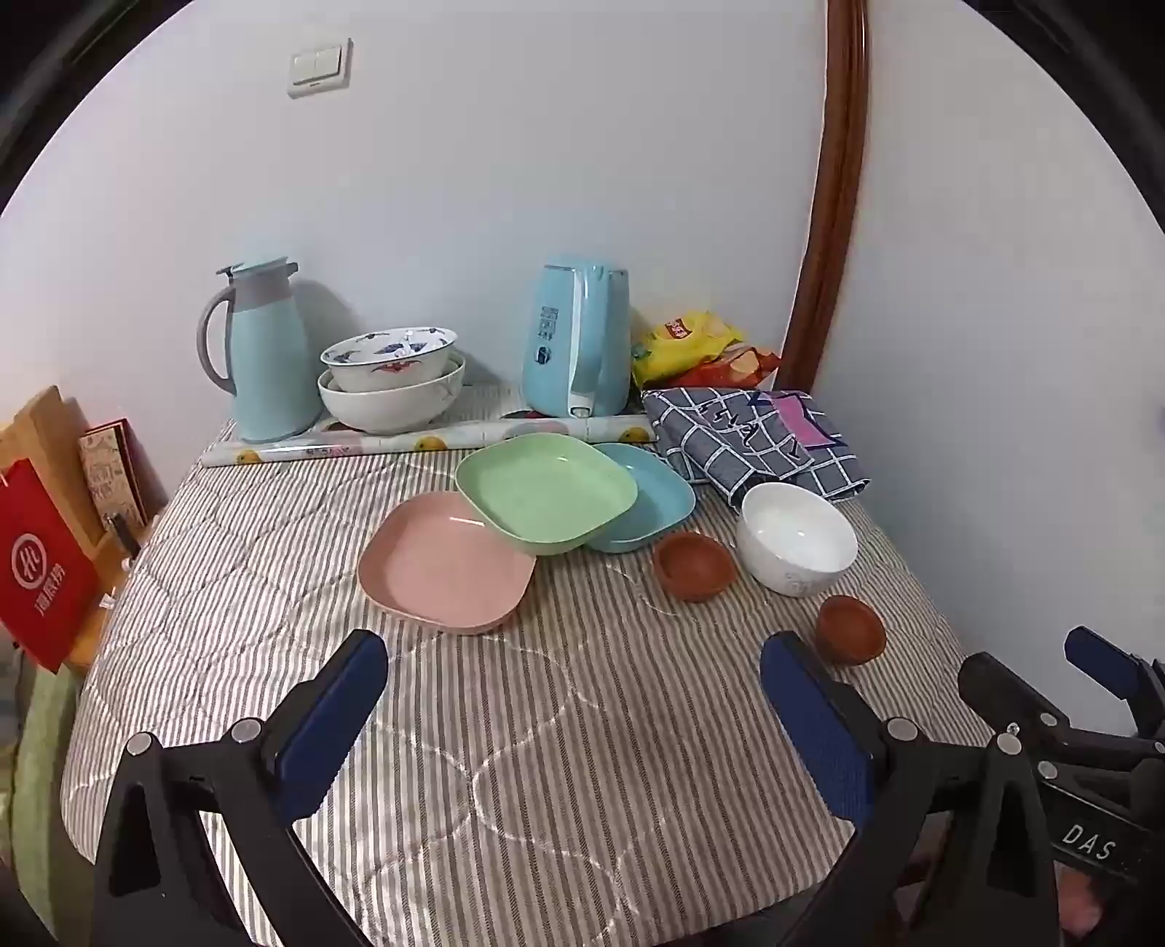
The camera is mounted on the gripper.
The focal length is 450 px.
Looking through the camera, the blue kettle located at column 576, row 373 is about 48.8 cm away.
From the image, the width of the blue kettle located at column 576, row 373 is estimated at 12.8 cm.
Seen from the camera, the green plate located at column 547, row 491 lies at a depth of 41.6 cm.
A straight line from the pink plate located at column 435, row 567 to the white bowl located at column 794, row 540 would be 34.2 cm long.
